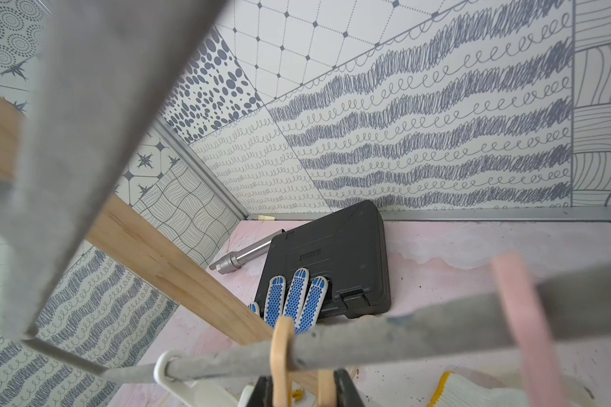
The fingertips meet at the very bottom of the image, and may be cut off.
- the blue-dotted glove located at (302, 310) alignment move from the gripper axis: 0.1 cm to the right / 19.8 cm down
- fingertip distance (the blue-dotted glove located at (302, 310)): 32.7 cm
